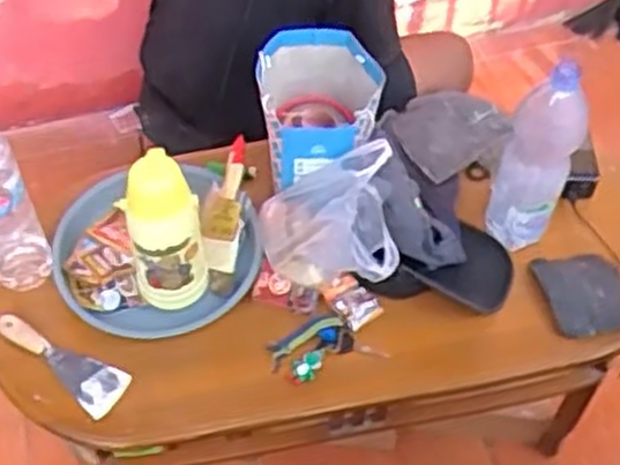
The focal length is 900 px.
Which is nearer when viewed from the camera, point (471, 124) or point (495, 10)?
point (471, 124)

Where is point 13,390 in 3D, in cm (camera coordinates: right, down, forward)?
(-38.1, 20.4, 114.4)

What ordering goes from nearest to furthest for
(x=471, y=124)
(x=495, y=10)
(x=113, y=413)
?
(x=113, y=413), (x=471, y=124), (x=495, y=10)

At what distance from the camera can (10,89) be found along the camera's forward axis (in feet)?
5.622

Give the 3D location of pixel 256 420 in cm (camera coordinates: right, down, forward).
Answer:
(-6.8, 23.8, 116.2)

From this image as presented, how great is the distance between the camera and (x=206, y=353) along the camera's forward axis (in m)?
1.183

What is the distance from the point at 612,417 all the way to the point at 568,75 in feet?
2.648

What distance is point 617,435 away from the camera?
1.673 metres

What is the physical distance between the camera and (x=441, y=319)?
1233 mm

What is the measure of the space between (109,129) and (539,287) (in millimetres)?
974

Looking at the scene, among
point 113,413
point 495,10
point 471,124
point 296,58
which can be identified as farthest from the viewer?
point 495,10

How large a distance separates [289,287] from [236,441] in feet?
0.728

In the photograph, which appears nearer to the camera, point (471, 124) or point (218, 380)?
point (218, 380)

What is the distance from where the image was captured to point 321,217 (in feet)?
3.816

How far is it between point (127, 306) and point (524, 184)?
547mm

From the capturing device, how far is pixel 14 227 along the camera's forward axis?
3.643 ft

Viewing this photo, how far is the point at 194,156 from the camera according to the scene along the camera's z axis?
4.391 ft

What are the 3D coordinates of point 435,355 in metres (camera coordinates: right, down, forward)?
(0.161, 0.159, 1.207)

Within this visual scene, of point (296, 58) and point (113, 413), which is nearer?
point (113, 413)

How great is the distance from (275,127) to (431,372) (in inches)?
14.77

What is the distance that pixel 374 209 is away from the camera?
1.140 meters

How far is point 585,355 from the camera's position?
47.83 inches

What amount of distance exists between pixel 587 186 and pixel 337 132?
1.333ft
